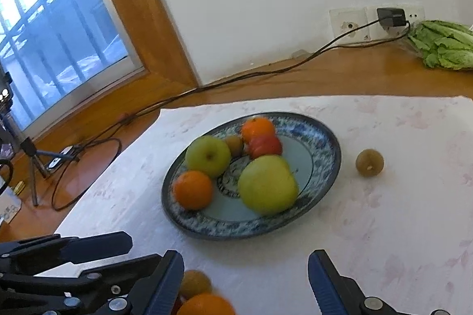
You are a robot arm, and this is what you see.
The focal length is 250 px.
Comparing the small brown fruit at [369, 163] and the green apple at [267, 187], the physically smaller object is the small brown fruit.
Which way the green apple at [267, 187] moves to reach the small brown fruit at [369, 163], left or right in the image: right.
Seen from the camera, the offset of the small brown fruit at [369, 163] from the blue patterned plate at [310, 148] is 3.8 centimetres to the right, 1.9 centimetres down and 5.0 centimetres back.
